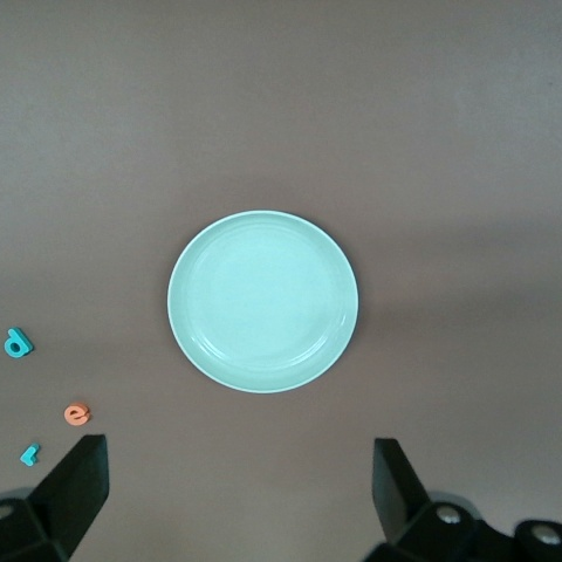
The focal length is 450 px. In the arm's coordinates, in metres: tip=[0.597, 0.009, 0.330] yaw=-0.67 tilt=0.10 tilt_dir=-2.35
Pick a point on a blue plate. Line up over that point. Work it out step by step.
Blue plate: at (262, 293)
Going straight down, the gripper lands at: (264, 272)
Offset right in the image ≈ -0.002 m
Offset up in the image ≈ -0.023 m
Image right, in the arm's axes = (cos(yaw), sin(yaw)) = (cos(-0.67), sin(-0.67)) = (0.784, -0.621)
Image up, in the arm's axes = (-sin(yaw), cos(yaw)) = (0.621, 0.784)
Move = offset right · image right + offset up · image up = -0.002 · (0.784, -0.621) + (-0.023) · (0.621, 0.784) = (-0.016, -0.017) m
New position = tip + move = (0.597, 0.009) + (-0.016, -0.017) = (0.581, -0.008) m
Length of the move = √((-0.016)² + (-0.017)²) = 0.023 m
Lined up already (within 0.02 m)? 0.023 ≥ 0.02, so no
